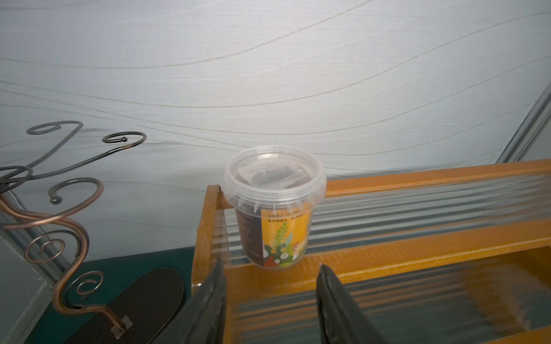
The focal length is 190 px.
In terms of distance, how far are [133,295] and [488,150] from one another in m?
0.94

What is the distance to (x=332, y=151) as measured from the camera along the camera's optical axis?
44.8 centimetres

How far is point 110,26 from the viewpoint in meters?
0.27

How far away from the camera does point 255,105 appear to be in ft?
1.19

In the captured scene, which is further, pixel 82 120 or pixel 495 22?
pixel 495 22

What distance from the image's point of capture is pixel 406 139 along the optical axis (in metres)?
0.47

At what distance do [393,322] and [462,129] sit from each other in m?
0.46

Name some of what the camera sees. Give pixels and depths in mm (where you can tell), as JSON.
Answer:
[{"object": "scrolled metal stand", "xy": [84, 241]}, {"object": "shelf", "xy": [417, 252], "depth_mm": 150}, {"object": "seed container", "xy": [274, 208], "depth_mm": 111}]

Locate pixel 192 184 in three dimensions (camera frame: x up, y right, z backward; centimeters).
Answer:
(-3.8, -17.5, -42.6)

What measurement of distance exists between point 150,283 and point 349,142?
20.25 inches

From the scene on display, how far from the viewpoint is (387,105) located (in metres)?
0.41

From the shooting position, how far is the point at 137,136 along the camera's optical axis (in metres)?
0.35

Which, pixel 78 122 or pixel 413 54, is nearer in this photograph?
pixel 78 122

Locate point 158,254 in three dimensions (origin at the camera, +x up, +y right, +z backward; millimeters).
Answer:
(-207, -286, -484)

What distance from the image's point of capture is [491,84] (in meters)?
0.43

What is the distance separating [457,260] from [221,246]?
0.612 feet

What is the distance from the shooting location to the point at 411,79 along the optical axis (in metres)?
0.39

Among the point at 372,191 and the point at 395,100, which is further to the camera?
the point at 395,100
